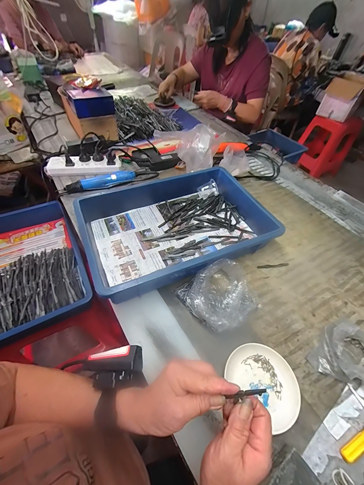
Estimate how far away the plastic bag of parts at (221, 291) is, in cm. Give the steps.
Endpoints: (190, 313), (244, 271)
True size ≈ 14.1 cm
Apparent size = √((244 − 190)² + (313 − 271)²) = 68 px
Focal length ≈ 210 px
Distance from the camera = focal length × true size ÷ apparent size = 210 × 14.1 ÷ 68 = 43.5 cm
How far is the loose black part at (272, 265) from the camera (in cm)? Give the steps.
Endpoints: (256, 267), (288, 264)
True size ≈ 7.9 cm
Apparent size = √((288 − 256)² + (267 − 264)²) = 32 px
Distance from the camera = focal length × true size ÷ apparent size = 210 × 7.9 ÷ 32 = 51.8 cm
